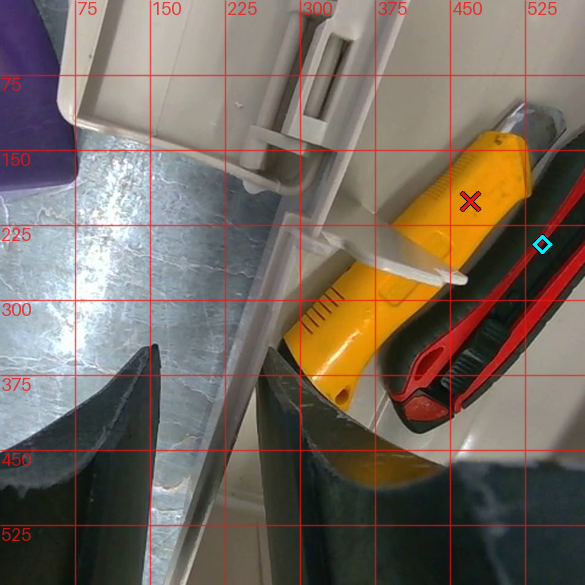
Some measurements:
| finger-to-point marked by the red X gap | 109 millimeters |
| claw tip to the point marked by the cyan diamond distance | 131 millimeters |
